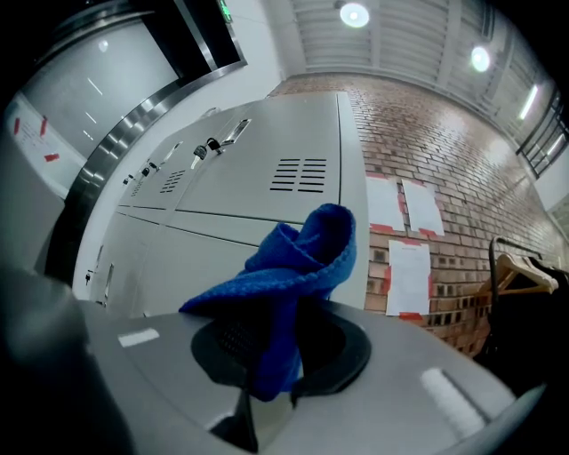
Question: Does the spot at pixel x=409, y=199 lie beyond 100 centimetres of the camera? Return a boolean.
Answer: false

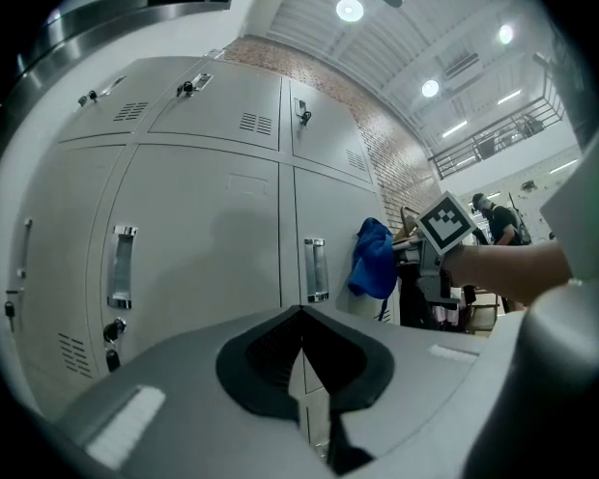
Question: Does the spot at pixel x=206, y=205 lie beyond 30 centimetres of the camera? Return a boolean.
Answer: false

